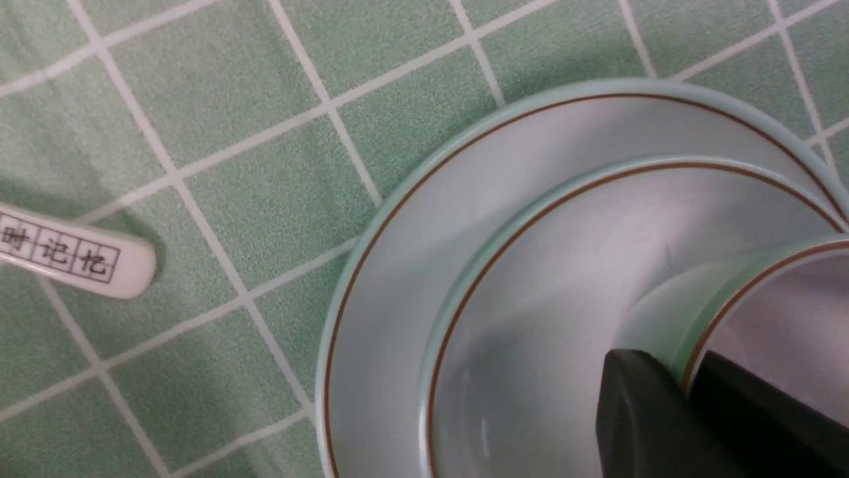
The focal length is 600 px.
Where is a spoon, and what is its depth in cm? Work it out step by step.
Location: (98, 259)
Opposite edges: (65, 283), (80, 225)
Apparent size = sqrt((80 - 65)**2 + (283 - 225)**2) = 60 px
Physical size ~ 1.6 cm
Depth = focal length * physical size / apparent size = 600 * 1.6 / 60 = 16.0 cm
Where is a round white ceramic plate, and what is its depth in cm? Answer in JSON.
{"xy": [587, 125], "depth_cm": 16.5}
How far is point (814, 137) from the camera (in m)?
0.197
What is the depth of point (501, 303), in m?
0.168
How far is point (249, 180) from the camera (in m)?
0.166
